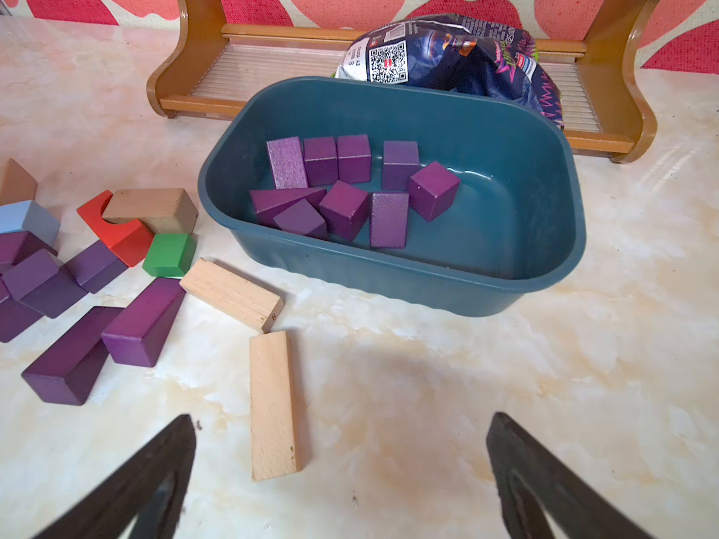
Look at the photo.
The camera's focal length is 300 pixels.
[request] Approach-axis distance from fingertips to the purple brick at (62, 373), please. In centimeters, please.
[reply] 7.2cm
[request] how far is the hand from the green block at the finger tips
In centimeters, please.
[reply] 20.6cm
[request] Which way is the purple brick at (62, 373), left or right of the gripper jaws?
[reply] left
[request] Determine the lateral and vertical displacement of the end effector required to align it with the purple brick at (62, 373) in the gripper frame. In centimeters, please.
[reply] left by 17.0cm / down by 5.3cm
